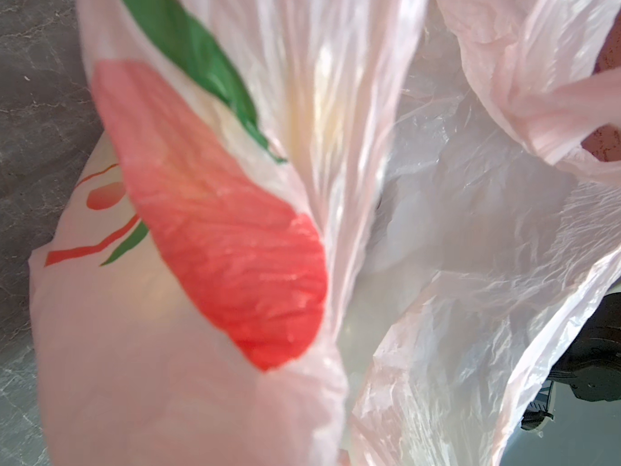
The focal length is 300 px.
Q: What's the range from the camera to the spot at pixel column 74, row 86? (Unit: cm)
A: 22.6
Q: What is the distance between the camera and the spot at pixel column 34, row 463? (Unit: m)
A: 0.185
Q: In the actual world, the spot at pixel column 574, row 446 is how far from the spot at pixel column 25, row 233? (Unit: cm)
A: 64.8
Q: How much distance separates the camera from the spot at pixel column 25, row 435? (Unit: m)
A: 0.186
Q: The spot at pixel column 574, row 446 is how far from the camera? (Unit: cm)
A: 41.8
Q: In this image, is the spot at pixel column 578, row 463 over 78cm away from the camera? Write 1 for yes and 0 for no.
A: 0
